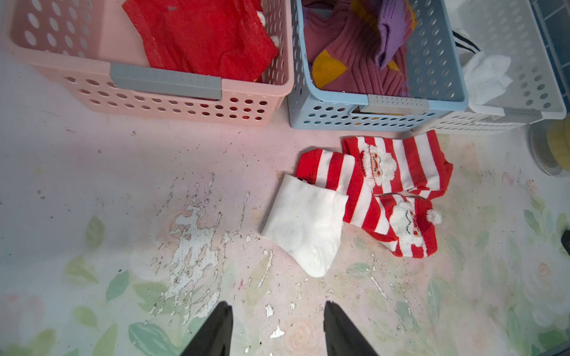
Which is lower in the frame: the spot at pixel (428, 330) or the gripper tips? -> the spot at pixel (428, 330)
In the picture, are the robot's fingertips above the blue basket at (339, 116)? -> no
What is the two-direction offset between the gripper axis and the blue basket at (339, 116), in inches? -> 3 in to the right, 2 in up
